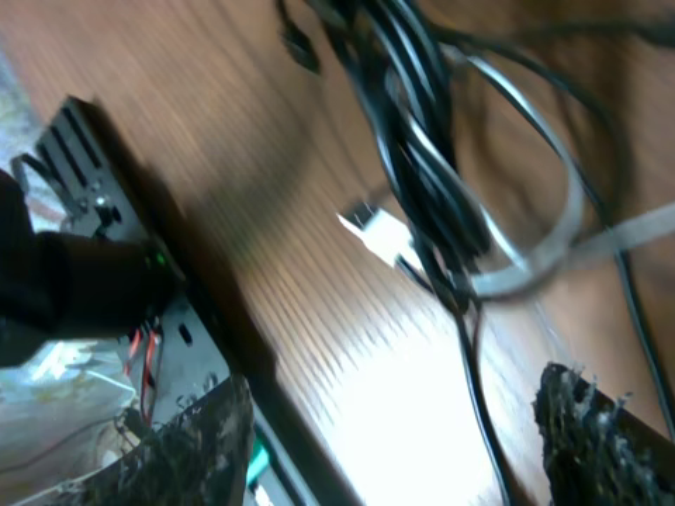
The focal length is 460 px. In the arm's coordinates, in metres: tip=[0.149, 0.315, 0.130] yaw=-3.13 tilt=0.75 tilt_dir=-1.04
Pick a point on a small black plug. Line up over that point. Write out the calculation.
Small black plug: pixel (296, 40)
Going straight down, the gripper lands at: (506, 380)
Gap right in the picture ≈ -0.128 m
Gap up in the picture ≈ 0.219 m
Picture right, in the arm's axes = (cos(yaw), sin(yaw)) = (cos(-3.13), sin(-3.13)) = (-1.000, -0.012)
Picture up, in the arm's axes = (-sin(yaw), cos(yaw)) = (0.012, -1.000)
Move = gap right × picture right + gap up × picture up = -0.128 × (-1.000, -0.012) + 0.219 × (0.012, -1.000) = (0.131, -0.217) m
Target = tip + move = (0.149, 0.315) + (0.131, -0.217) = (0.280, 0.098) m
Distance to move = √(0.131² + (-0.217)²) = 0.253 m
Already lined up (within 0.02 m)? 0.253 ≥ 0.02, so no
